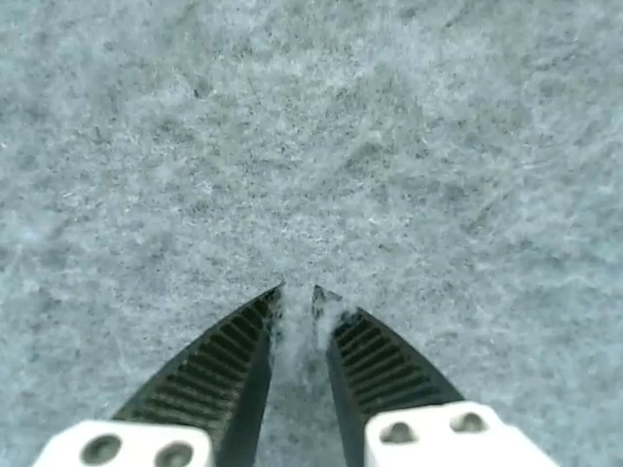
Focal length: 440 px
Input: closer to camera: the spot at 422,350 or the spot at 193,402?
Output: It's the spot at 193,402.
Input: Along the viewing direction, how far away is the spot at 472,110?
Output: Roughly 4.9 inches.
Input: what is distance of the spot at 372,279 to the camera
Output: It's 5.0 inches away.
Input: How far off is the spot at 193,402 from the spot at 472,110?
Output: Roughly 4.1 inches.
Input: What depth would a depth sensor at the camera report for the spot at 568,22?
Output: Looks like 4.8 inches.
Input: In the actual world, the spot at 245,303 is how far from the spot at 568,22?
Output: About 4.8 inches, straight-line.
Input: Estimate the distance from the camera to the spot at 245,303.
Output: It's roughly 5.1 inches from the lens.
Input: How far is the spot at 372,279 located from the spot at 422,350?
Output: Somewhere around 1.0 inches.
